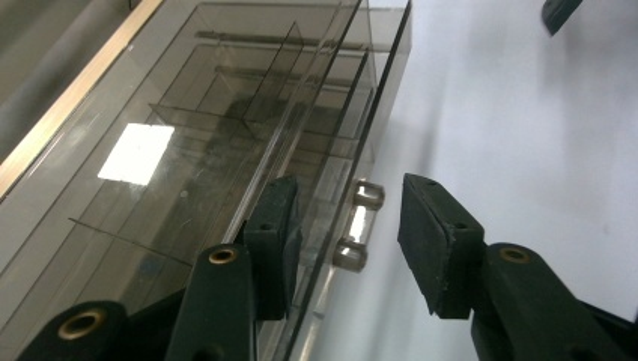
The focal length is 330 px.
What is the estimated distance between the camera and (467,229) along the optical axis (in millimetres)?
71

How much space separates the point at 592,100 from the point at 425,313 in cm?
18.7

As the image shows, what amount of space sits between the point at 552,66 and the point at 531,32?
0.125 feet

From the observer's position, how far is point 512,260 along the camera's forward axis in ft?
0.219

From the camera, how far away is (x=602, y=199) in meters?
0.193

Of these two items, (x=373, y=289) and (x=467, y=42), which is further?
(x=467, y=42)

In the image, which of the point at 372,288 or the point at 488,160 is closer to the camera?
the point at 372,288

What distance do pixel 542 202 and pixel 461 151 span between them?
0.189ft

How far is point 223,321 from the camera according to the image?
0.053 metres

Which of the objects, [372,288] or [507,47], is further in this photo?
[507,47]

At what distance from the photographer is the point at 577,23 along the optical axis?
0.253 m

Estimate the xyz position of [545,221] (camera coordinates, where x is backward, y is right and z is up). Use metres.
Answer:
(-0.193, 0.135, -0.025)

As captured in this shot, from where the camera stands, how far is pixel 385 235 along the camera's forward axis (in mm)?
208

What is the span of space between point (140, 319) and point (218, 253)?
0.062ft

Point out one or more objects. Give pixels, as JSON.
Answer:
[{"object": "little clear drawer handle", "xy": [360, 226]}]

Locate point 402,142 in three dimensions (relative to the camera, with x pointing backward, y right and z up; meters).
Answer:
(-0.237, 0.060, 0.028)

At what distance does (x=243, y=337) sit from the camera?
5.0 cm

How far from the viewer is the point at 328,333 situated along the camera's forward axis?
0.189 m
